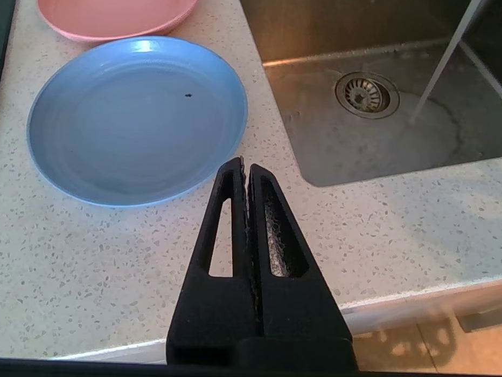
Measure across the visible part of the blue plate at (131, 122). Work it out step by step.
Real size ≈ 20.0 cm
Opposite edges: (26, 133), (247, 111)
Apparent size = √((247 − 26)² + (133 − 111)²) = 222 px
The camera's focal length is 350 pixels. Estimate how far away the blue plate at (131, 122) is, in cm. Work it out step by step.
Depth = focal length × real size / apparent size = 350 × 20.0 / 222 = 31.5 cm
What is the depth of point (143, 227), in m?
0.294
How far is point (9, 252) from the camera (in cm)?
28.7
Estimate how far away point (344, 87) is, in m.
0.667
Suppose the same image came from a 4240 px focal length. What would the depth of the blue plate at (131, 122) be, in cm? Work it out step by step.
Depth = focal length × real size / apparent size = 4240 × 20.0 / 222 = 382.0 cm
